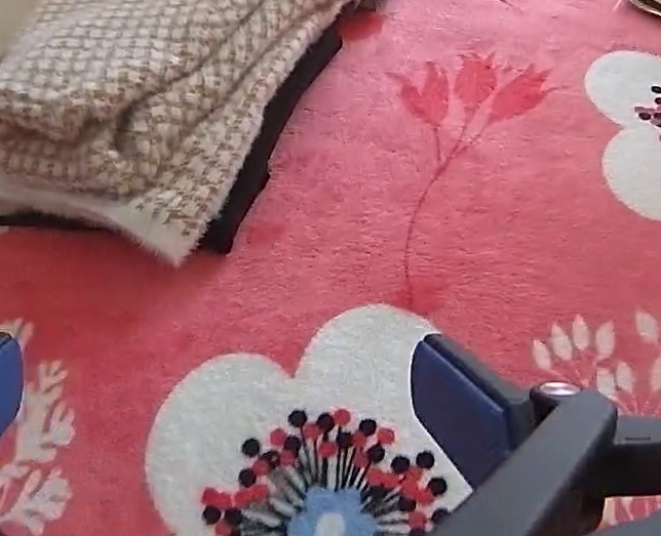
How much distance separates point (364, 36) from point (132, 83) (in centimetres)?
25.6

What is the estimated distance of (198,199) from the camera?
1.535 feet

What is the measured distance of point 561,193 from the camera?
50.9 cm

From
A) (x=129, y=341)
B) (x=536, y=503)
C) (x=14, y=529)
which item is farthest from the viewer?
(x=129, y=341)

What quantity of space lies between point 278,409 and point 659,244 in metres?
0.268

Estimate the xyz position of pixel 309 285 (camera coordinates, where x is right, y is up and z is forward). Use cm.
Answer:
(-1.3, -1.1, 47.1)

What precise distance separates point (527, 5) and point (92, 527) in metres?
0.573

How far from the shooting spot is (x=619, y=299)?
17.66 inches

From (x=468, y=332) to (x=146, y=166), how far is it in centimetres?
22.4

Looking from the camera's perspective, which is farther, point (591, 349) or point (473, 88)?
point (473, 88)

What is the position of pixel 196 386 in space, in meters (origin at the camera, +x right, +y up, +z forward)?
(-0.075, -0.069, 0.427)

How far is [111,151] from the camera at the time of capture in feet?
1.517

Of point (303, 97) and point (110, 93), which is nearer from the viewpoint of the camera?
point (110, 93)

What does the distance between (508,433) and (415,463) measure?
0.984 ft

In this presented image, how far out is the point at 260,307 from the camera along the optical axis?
462mm

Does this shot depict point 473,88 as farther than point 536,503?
Yes

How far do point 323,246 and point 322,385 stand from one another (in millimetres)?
105

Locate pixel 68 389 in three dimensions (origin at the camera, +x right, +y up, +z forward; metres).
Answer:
(-0.151, -0.075, 0.427)

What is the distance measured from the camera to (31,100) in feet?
1.458

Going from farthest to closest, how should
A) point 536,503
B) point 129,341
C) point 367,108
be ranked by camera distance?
point 367,108
point 129,341
point 536,503

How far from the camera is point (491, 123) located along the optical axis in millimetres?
562

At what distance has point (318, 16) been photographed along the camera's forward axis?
22.35 inches

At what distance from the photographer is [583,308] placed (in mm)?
447
